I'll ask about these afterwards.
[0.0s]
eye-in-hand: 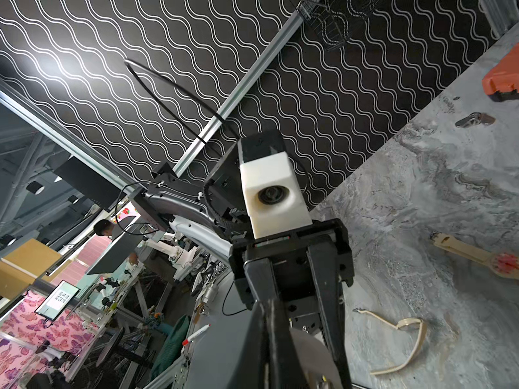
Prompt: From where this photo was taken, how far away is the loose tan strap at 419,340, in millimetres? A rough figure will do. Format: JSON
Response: {"answer_mm": 274}

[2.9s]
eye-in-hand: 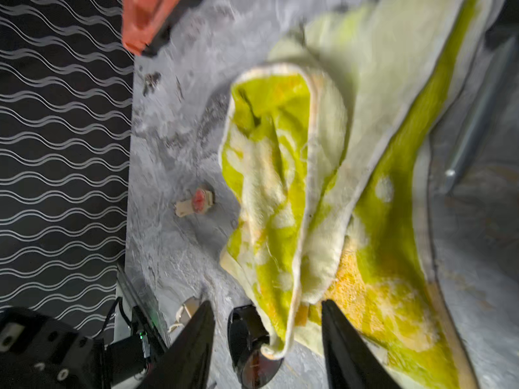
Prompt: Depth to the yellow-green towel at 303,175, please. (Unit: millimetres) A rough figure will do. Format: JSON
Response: {"answer_mm": 152}

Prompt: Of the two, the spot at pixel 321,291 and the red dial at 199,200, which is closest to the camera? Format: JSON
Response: {"answer": "spot at pixel 321,291"}

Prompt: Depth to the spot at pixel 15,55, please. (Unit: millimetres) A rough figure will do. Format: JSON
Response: {"answer_mm": 478}

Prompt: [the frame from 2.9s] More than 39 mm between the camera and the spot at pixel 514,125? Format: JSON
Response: {"answer": true}

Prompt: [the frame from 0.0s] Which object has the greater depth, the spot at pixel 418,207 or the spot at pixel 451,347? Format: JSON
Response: {"answer": "spot at pixel 418,207"}

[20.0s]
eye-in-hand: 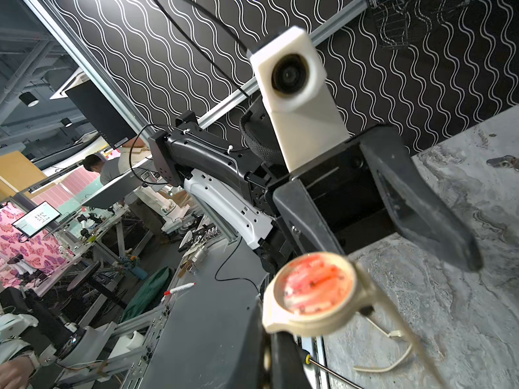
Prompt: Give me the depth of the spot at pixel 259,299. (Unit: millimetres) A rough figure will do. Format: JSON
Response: {"answer_mm": 532}

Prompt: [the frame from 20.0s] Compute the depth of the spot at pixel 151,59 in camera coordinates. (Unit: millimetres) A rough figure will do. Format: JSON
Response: {"answer_mm": 596}

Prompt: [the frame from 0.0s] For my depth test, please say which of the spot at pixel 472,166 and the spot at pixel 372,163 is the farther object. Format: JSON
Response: {"answer": "spot at pixel 372,163"}

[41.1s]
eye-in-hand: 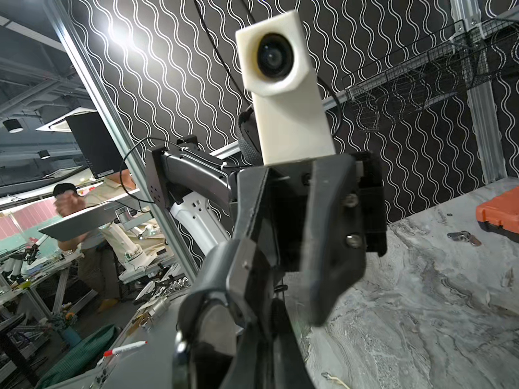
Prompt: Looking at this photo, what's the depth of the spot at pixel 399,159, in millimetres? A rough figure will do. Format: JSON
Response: {"answer_mm": 683}

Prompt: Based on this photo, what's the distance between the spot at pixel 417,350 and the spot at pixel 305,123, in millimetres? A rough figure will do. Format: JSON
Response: {"answer_mm": 406}

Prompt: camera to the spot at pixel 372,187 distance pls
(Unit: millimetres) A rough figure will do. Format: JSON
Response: {"answer_mm": 126}

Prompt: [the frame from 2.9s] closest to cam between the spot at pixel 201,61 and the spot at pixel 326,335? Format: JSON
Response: {"answer": "spot at pixel 326,335"}

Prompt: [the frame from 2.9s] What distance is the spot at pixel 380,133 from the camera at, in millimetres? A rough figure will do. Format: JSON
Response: {"answer_mm": 121}

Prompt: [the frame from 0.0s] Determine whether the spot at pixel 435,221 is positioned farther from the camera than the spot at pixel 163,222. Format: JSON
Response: {"answer": false}

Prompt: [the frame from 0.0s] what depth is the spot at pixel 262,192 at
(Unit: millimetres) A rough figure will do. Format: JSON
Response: {"answer_mm": 133}

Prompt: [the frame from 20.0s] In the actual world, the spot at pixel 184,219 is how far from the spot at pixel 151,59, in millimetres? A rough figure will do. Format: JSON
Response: {"answer_mm": 864}

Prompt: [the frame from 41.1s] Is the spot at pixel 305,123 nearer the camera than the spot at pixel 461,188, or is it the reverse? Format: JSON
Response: {"answer": "spot at pixel 305,123"}

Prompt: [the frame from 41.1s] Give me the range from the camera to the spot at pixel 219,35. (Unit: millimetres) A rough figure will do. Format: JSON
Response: {"answer_mm": 607}

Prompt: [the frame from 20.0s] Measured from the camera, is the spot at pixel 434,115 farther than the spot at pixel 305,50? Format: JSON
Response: {"answer": true}

